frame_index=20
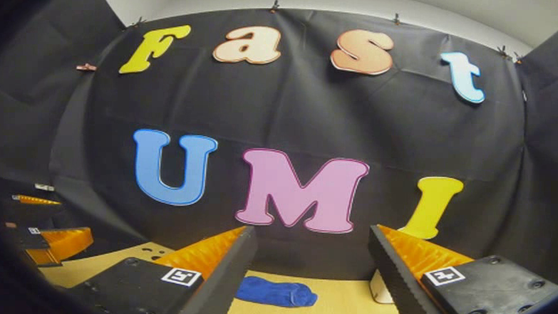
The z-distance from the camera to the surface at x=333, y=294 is 658 millimeters.
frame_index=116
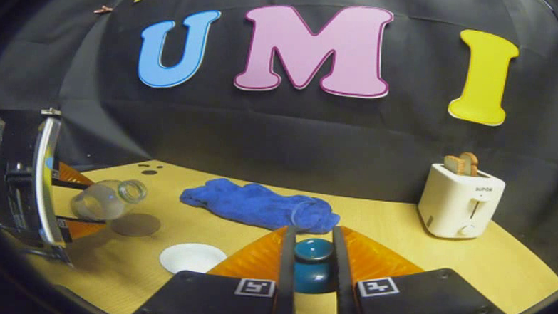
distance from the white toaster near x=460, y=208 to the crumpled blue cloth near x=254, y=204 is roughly 428 millimeters
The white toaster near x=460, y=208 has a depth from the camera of 279 millimeters.
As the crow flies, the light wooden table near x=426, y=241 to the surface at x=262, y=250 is 382 millimeters.
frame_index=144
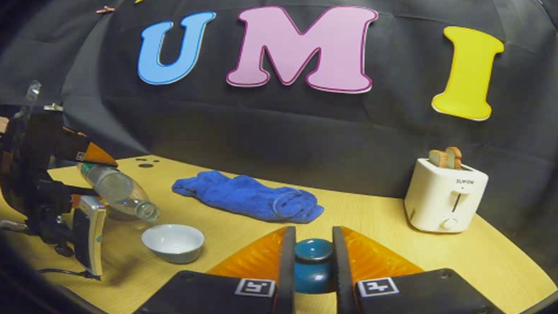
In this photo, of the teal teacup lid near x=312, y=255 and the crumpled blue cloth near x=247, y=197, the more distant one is the crumpled blue cloth.
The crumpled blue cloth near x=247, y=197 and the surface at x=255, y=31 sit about 490 millimeters from each other.
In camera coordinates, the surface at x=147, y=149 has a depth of 795 millimeters.
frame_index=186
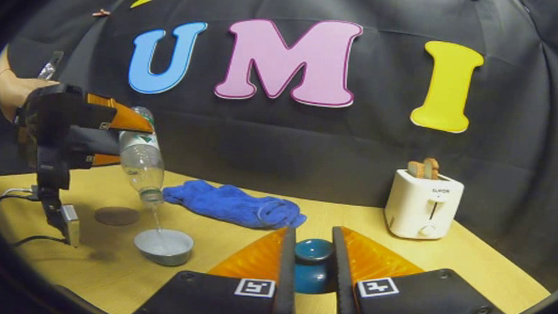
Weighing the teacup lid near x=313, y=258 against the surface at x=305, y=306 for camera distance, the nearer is the teacup lid near x=313, y=258.
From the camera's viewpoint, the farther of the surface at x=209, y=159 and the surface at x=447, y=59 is the surface at x=209, y=159.
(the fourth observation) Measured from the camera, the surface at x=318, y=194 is 604 millimeters away.
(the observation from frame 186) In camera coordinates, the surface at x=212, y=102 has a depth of 604 millimeters.
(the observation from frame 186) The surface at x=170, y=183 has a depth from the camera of 614 millimeters.
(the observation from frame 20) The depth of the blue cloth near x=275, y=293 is 632 millimeters.
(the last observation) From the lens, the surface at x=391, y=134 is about 499 millimeters away.
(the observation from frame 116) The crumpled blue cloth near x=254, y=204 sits 459 millimeters from the camera.
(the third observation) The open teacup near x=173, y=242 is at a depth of 269 millimeters.
